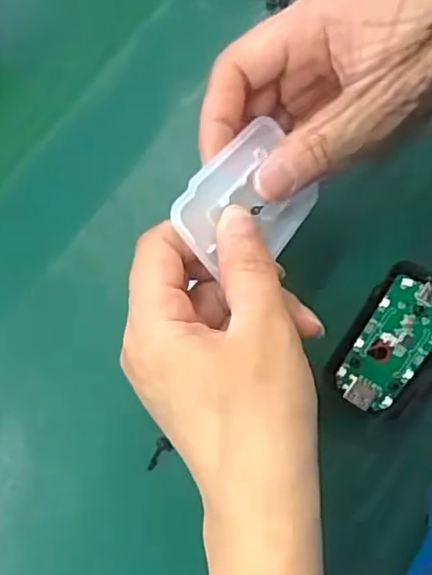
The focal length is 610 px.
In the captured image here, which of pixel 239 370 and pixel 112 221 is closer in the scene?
pixel 239 370

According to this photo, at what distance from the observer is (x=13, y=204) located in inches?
12.50

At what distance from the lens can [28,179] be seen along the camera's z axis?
321 mm

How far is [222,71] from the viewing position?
0.803 ft

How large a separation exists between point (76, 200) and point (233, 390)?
0.576 feet

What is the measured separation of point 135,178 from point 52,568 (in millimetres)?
204

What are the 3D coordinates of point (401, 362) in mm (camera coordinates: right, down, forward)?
(86, 36, 291)

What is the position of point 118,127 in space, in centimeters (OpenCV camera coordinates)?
(-5.3, -8.4, 33.7)

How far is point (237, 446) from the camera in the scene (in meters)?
0.189

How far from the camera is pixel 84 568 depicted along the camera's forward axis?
10.38 inches

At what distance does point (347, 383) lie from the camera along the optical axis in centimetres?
29.0

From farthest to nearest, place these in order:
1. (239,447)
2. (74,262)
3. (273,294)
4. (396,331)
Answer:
(74,262)
(396,331)
(273,294)
(239,447)

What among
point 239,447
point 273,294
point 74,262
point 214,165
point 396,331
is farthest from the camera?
point 74,262

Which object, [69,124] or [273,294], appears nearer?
[273,294]

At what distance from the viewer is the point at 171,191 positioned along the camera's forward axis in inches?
13.54

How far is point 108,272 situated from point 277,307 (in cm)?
14.3

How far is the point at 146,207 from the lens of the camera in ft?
1.111

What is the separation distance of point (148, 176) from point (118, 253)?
0.045m

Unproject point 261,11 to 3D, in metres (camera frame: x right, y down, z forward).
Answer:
(0.025, -0.158, 0.384)

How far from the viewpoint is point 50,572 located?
259 millimetres

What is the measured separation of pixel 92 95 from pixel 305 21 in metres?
0.132

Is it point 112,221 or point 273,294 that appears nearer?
point 273,294

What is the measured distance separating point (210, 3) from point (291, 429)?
276 mm
